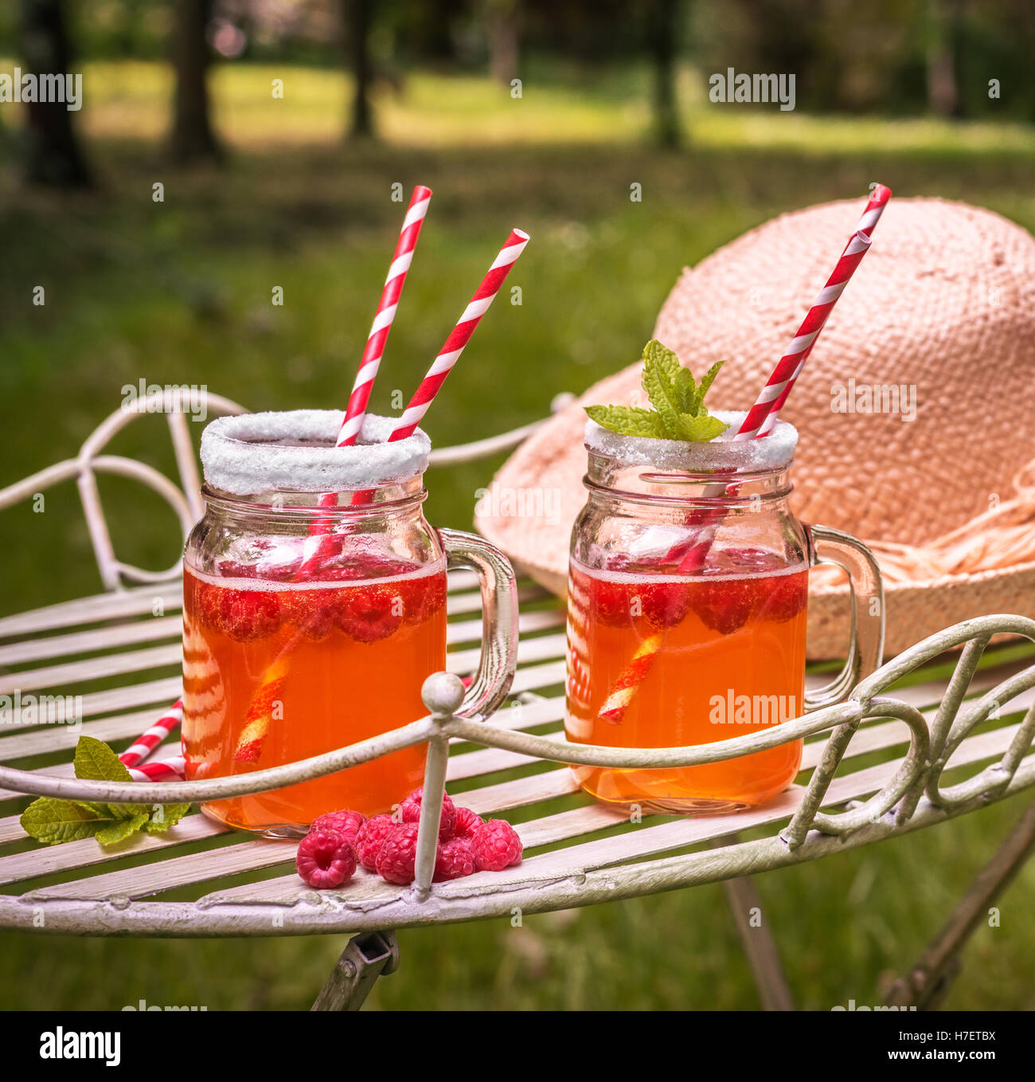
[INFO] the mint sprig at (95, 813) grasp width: 0.034 meters.
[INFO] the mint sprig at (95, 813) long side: 0.053 meters.
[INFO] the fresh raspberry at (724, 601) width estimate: 0.021 meters.
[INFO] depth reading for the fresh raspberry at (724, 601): 0.655 meters.
